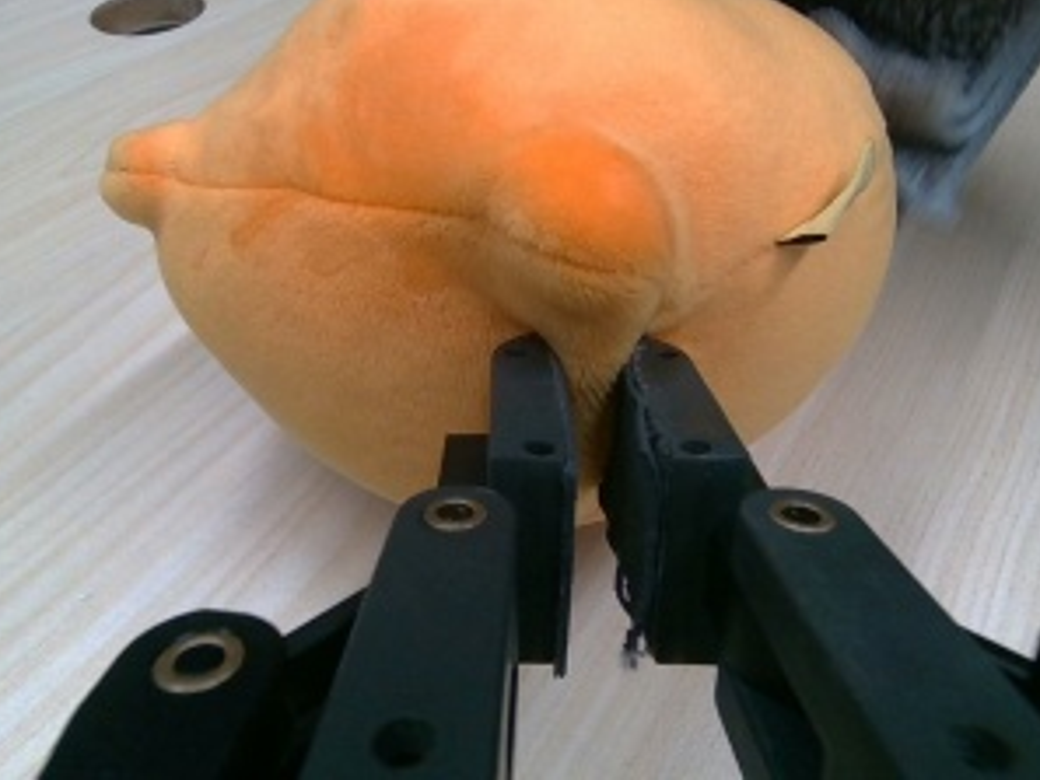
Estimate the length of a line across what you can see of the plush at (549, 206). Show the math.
Physical span ≈ 11.3 cm
Endpoints: (268, 410), (804, 22)
Span in pixels = √((804 − 268)² + (410 − 22)²) = 662 px
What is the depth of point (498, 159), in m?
0.097
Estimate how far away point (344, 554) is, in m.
0.164
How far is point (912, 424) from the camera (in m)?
0.189
